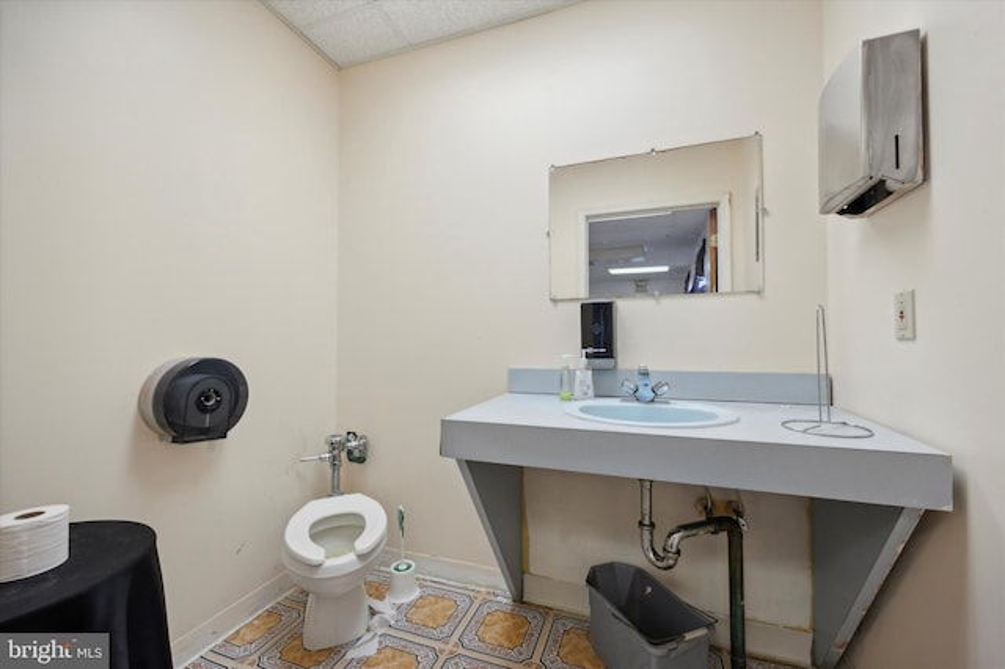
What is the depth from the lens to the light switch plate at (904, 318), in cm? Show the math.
Opposite edges: (904, 291), (905, 341)
Physical size across the view ≈ 12.2 cm
Apparent size = √((905 − 904)² + (341 − 291)²) = 50 px
Focal length ≈ 420 px
Distance = focal length × physical size ÷ apparent size = 420 × 12.2 ÷ 50 = 102.5 cm
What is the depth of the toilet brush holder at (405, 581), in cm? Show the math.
Opposite edges: (403, 558), (403, 603)
Physical size across the view ≈ 18.9 cm
Apparent size = 603 − 558 = 45 px
Distance = focal length × physical size ÷ apparent size = 420 × 18.9 ÷ 45 = 176.4 cm
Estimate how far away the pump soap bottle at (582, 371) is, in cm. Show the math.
Opposite edges: (582, 348), (584, 399)
Physical size across the view ≈ 19.5 cm
Apparent size = √((584 − 582)² + (399 − 348)²) = 51 px
Distance = focal length × physical size ÷ apparent size = 420 × 19.5 ÷ 51 = 160.6 cm
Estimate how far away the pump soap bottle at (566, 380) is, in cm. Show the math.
Opposite edges: (567, 354), (566, 401)
Physical size across the view ≈ 18.7 cm
Apparent size = √((567 − 566)² + (401 − 354)²) = 47 px
Distance = focal length × physical size ÷ apparent size = 420 × 18.7 ÷ 47 = 167.1 cm
